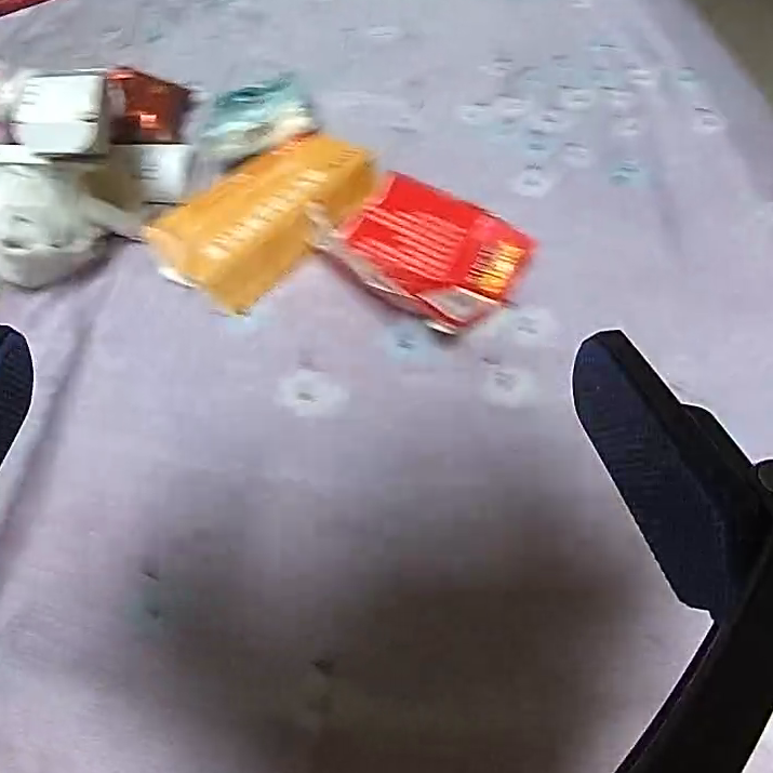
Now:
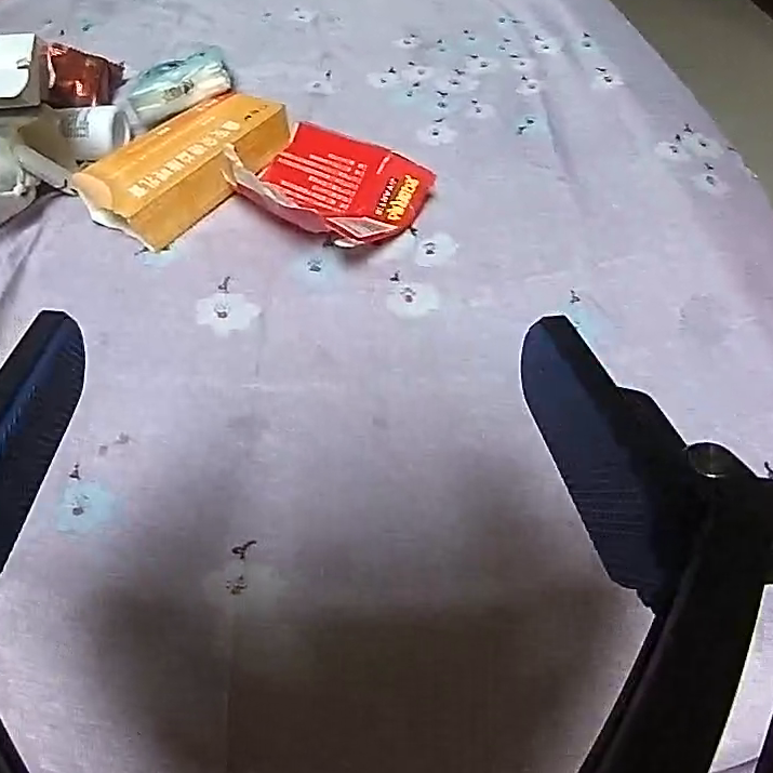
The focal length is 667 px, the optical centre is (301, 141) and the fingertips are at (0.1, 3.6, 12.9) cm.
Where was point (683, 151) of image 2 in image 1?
out of view
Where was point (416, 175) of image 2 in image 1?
[513, 241]
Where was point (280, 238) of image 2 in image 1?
[366, 305]
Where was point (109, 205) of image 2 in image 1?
[183, 267]
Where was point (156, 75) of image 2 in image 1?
[232, 108]
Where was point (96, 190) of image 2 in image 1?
[170, 250]
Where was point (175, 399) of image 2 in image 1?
[257, 492]
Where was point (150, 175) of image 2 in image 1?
[228, 233]
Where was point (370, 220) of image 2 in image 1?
[465, 291]
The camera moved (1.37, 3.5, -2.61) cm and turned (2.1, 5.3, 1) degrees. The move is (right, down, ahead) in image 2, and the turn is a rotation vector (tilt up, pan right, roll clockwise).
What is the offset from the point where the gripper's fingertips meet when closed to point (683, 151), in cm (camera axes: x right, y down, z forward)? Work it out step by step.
In image 1: out of view, so can't triangulate
Estimated depth ~ 30.1 cm
Right of the camera ~ 19.6 cm
Down from the camera ~ 0.5 cm
Offset = (right, down, depth) - fingertips = (19.6, 0.5, 30.1) - (0.1, 3.6, 12.9) = (19.5, -3.1, 17.2) cm
Is that point where the fingertips would close? no
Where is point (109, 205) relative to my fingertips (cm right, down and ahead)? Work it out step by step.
In image 1: (183, 267)
Lens distortion: small
Corrected for the turn = (183, 267) rotated by (-2.1, -5.3, -1) degrees = (119, 298)
Shift in y = 298 - 205 = 93 px
Pixels from centre = 298 - 141 = 157 px
Depth = (focal length * move down - pixels from centre * move ahead) / shift = (667 * 3.5 - 157 * (-2.61)) / 93 = (2334.5 - (-409.77)) / 93 = 2744.27 / 93 = 29.5 cm
Right of the camera ~ -8.8 cm
Down from the camera ~ 2.9 cm
Offset = (right, down, depth) - fingertips = (-8.8, 2.9, 29.5) - (0.1, 3.6, 12.9) = (-8.9, -0.7, 16.6) cm
Is that point where the fingertips would close? no
